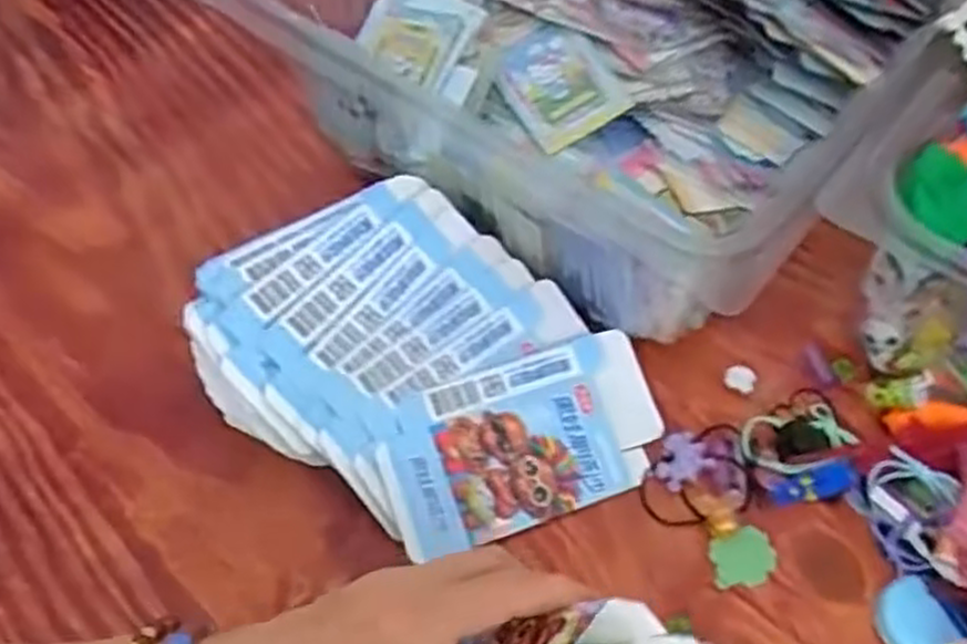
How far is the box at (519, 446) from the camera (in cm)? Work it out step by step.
Edge pixels: (385, 490), (652, 399)
Real span ≈ 14.5 cm
Span in the image = √((652 − 385)² + (490 − 399)²) = 282 px
Focal length ≈ 850 px
Distance = focal length × real span ÷ span in the image = 850 × 14.5 ÷ 282 = 43.7 cm
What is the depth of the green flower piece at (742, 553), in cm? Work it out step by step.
Edge pixels: (708, 557), (777, 557)
Real span ≈ 3.4 cm
Span in the image = 777 − 708 = 69 px
Distance = focal length × real span ÷ span in the image = 850 × 3.4 ÷ 69 = 41.9 cm
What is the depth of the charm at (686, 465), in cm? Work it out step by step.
Edge pixels: (662, 482), (702, 442)
Real span ≈ 3.0 cm
Span in the image = √((702 − 662)² + (482 − 442)²) = 57 px
Distance = focal length × real span ÷ span in the image = 850 × 3.0 ÷ 57 = 44.7 cm
